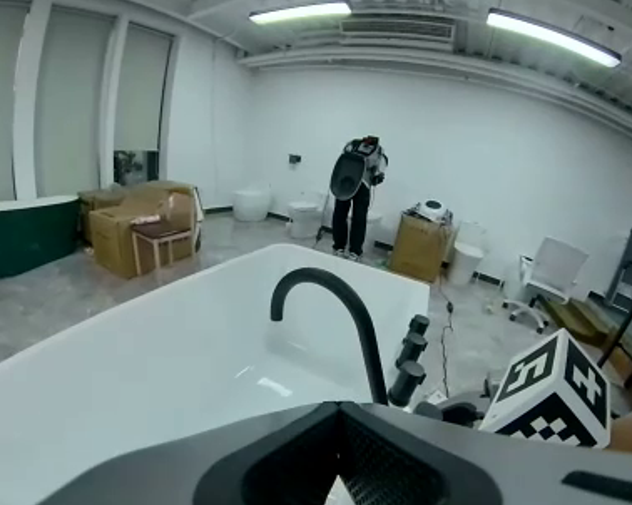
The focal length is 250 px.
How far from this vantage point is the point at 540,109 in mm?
2297

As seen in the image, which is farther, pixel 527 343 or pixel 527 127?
pixel 527 127

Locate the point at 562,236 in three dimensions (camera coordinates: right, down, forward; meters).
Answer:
(3.253, -0.286, 2.496)

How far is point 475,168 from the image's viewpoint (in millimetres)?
2875

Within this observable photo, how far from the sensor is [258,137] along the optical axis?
4.244 metres

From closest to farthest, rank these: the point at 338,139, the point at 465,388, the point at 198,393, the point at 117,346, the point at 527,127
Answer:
the point at 117,346, the point at 198,393, the point at 465,388, the point at 527,127, the point at 338,139

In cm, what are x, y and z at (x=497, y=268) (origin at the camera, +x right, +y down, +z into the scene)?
(252.7, 18.4, 302.3)

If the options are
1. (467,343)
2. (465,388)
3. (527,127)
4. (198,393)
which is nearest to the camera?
(198,393)

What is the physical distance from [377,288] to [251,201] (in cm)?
322.3

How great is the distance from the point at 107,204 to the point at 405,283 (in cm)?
264.1

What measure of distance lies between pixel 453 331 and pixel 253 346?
162.7cm

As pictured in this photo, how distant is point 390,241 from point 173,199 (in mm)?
2867

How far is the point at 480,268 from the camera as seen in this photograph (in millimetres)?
3133

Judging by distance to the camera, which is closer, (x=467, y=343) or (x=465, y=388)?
(x=465, y=388)

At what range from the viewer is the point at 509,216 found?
2808mm

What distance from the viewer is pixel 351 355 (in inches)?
40.52

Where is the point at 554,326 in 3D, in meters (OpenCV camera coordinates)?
(2.605, 0.772, 2.017)

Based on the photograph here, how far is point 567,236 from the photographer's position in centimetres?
246.3

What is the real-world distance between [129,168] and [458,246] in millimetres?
4357

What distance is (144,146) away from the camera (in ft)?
9.885

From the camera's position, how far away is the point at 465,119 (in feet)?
9.118

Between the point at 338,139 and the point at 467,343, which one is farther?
the point at 338,139

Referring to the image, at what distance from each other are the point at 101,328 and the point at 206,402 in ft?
1.600
